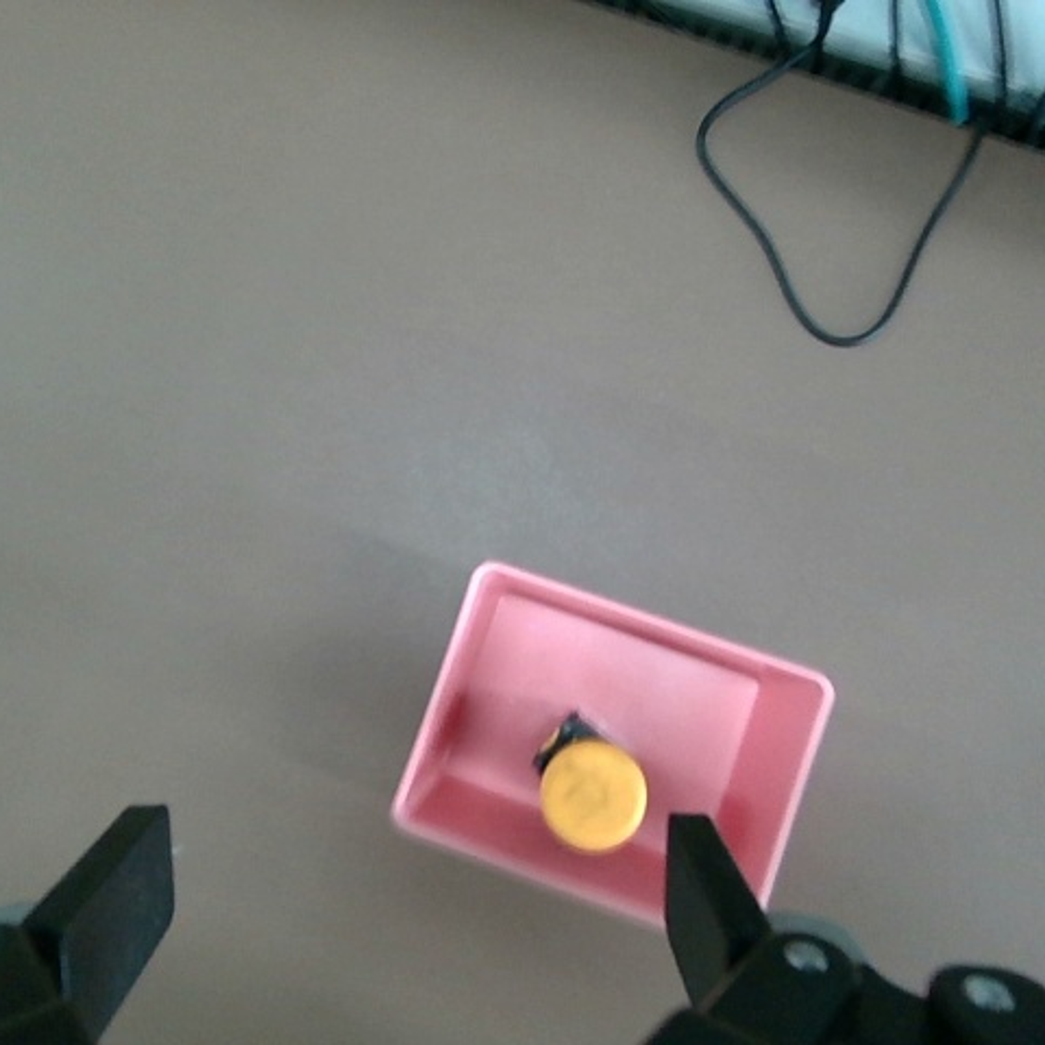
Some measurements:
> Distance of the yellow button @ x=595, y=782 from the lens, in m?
About 0.31 meters
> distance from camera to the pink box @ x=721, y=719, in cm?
About 39 centimeters
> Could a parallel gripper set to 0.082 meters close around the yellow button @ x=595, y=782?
Yes
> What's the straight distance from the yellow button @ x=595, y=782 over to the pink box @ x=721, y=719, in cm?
About 10 centimeters
